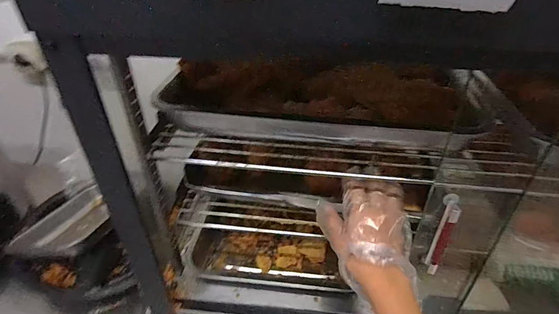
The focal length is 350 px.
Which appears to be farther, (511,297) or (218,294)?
(511,297)

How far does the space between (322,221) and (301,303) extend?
19.0 cm

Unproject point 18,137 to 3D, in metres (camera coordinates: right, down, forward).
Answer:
(-0.911, -0.067, 1.243)

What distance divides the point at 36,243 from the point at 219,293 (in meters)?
0.423

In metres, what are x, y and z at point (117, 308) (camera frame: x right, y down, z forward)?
(-0.313, 0.292, 0.688)

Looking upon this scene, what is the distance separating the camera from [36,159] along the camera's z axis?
1.092 meters

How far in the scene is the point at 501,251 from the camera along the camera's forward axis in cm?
66.6

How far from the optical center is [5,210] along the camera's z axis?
0.716m

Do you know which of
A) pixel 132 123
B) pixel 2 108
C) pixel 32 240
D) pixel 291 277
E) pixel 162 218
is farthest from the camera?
pixel 2 108

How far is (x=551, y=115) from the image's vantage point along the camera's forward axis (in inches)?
18.98

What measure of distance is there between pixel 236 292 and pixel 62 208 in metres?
0.467

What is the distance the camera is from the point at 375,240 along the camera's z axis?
0.375 metres

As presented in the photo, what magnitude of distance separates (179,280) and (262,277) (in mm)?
135

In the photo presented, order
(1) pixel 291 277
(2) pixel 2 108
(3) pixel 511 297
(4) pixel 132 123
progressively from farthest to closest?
(2) pixel 2 108 → (3) pixel 511 297 → (1) pixel 291 277 → (4) pixel 132 123

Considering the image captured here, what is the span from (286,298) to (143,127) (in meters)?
0.337

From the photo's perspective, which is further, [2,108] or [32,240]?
[2,108]

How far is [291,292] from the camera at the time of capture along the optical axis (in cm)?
56.2

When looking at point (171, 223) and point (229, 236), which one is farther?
point (229, 236)

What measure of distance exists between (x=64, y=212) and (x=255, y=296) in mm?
489

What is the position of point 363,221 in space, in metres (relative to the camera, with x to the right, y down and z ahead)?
(0.091, 0.070, 0.381)

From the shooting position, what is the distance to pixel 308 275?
0.577m

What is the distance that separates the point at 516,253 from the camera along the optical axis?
65.2 cm

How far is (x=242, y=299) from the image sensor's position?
556 mm
